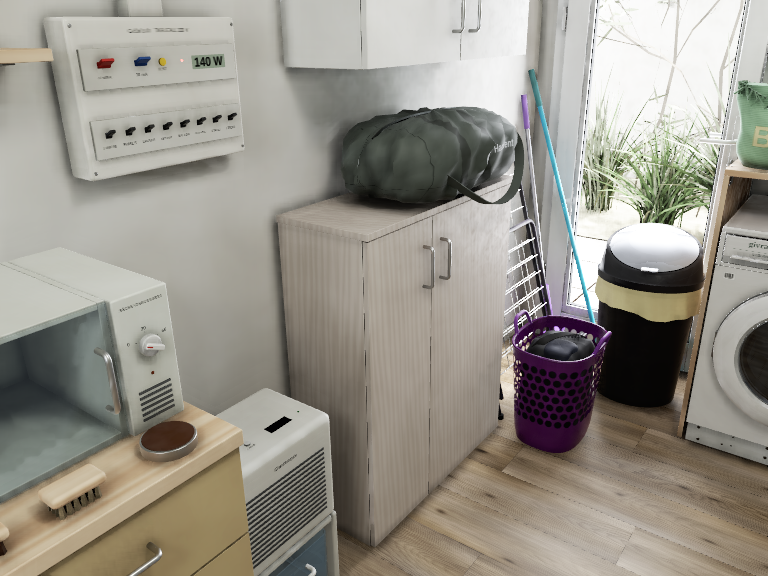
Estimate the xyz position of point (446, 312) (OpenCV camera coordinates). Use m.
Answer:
(0.195, 0.076, 2.031)

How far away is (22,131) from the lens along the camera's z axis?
1225mm

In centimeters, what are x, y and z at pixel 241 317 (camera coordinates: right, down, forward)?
(-39.0, 8.1, 178.4)

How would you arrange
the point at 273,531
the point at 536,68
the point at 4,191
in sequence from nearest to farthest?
1. the point at 4,191
2. the point at 273,531
3. the point at 536,68

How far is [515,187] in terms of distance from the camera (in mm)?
2073

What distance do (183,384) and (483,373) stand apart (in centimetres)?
111.2

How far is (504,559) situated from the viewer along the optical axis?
6.360ft

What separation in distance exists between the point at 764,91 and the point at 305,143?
145.1 cm

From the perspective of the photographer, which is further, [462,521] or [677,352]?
[677,352]

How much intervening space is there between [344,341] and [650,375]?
1.46m

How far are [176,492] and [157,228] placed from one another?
70.5 centimetres

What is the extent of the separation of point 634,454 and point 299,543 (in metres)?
1.36

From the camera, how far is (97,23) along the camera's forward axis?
4.004ft

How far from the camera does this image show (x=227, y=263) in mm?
1702

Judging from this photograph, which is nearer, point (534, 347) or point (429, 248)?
point (429, 248)

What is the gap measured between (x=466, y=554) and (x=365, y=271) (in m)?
0.94

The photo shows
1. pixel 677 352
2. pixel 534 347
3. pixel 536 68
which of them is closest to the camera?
pixel 534 347

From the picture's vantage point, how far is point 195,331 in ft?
5.46

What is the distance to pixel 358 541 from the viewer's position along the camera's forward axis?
2.02 metres

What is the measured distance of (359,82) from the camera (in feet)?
6.47

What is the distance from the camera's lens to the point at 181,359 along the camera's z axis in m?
1.65

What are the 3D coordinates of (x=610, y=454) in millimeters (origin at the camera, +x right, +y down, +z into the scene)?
(835, 613, 2403)

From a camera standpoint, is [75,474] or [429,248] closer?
[75,474]
